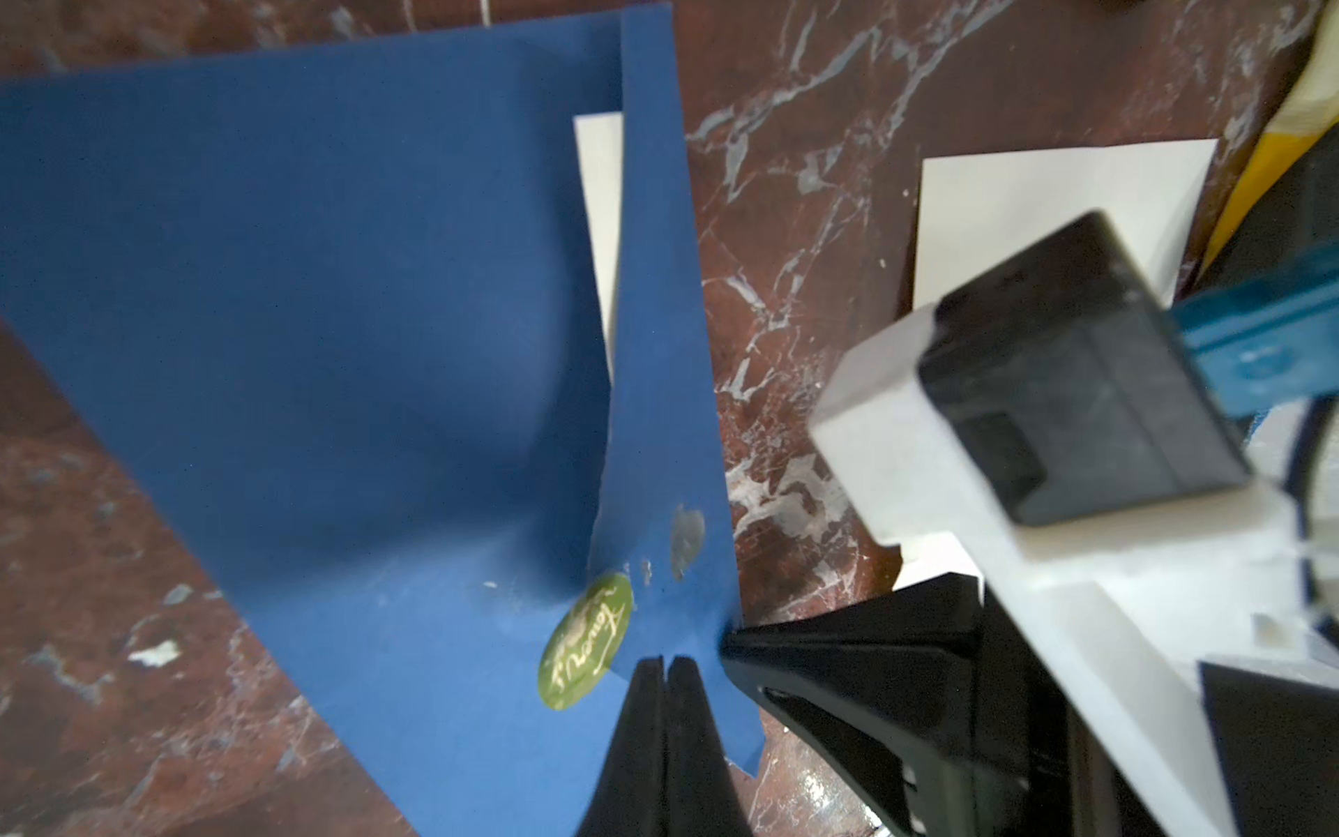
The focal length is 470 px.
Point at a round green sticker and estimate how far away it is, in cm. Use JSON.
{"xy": [586, 641], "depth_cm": 11.2}
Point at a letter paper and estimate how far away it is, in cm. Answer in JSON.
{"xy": [600, 204], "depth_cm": 9.8}
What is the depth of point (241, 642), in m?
0.10
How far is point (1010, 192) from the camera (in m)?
0.15
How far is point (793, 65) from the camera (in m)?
0.11
